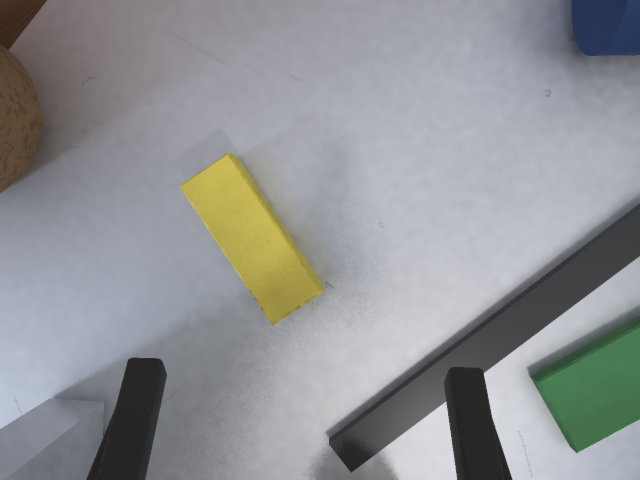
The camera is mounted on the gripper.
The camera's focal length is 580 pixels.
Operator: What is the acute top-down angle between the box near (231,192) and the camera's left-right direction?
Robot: 56°
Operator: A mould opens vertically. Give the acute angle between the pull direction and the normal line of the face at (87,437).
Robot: 90°
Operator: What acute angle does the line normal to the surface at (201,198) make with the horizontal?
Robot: 90°
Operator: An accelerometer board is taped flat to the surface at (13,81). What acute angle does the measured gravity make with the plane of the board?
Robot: 3°
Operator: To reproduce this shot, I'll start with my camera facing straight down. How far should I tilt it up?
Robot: 3°
